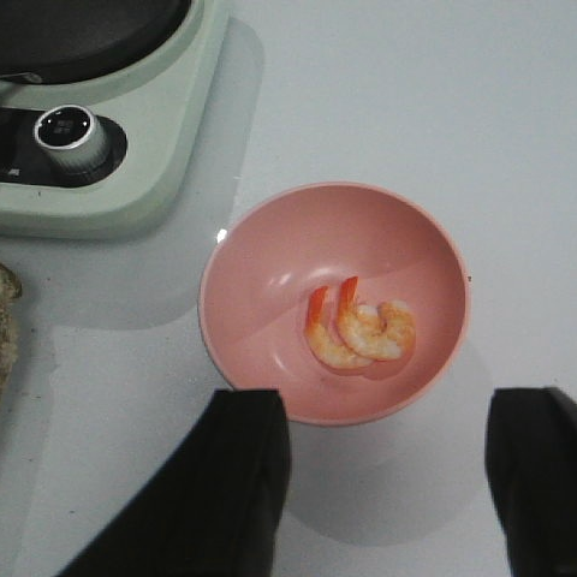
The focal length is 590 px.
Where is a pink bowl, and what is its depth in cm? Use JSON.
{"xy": [317, 235], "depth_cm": 34.8}
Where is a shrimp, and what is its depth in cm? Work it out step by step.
Location: (386, 341)
Edge pixels: (337, 304), (413, 345)
Apparent size = √((413 - 337)² + (345 - 304)²) = 86 px
True size ≈ 4.9 cm
Distance from the camera = focal length · true size / apparent size = 590 · 4.9 / 86 = 33.6 cm
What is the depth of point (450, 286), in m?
0.318
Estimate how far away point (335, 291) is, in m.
0.351
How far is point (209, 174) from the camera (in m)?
0.402
